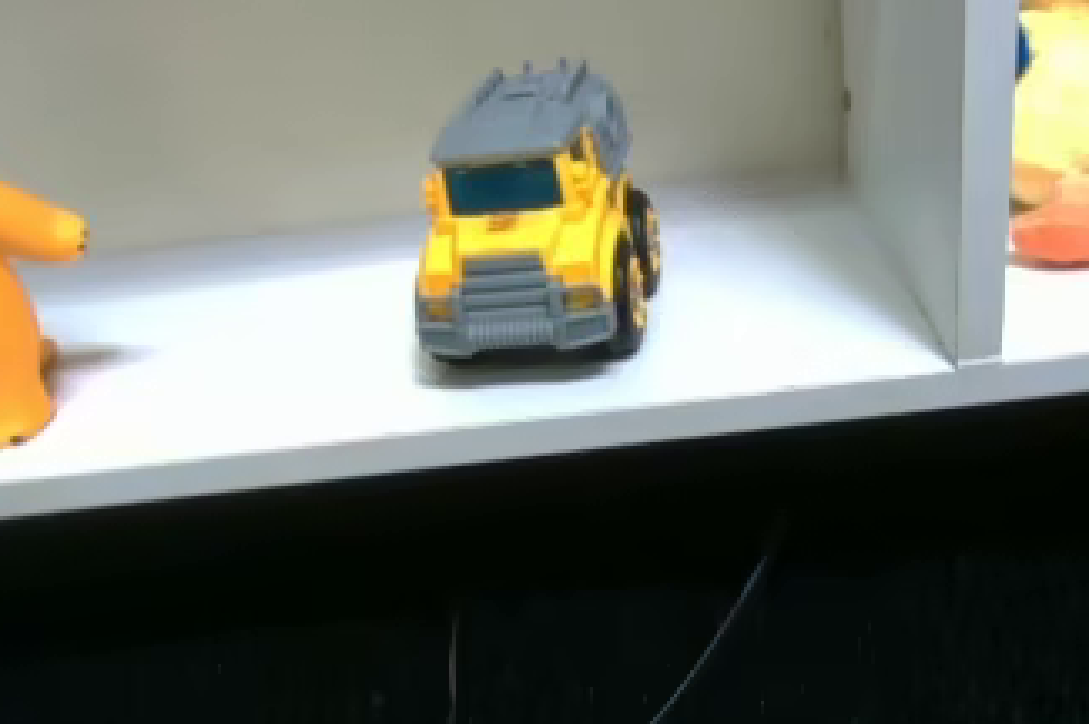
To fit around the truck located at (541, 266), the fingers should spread 7.2 cm.
